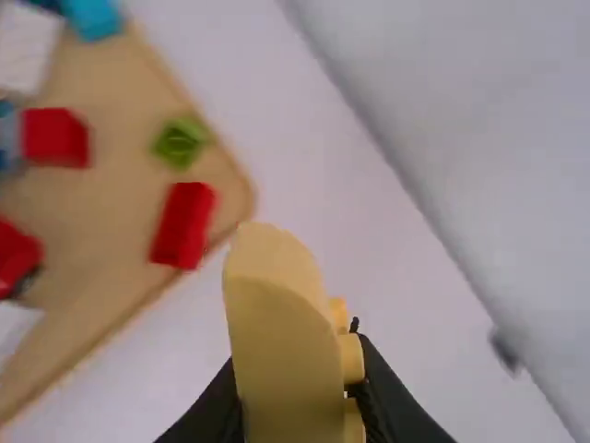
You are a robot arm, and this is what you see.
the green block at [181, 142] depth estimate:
11 inches
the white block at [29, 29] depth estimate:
10 inches
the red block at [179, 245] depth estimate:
10 inches
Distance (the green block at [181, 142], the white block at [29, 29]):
5 inches
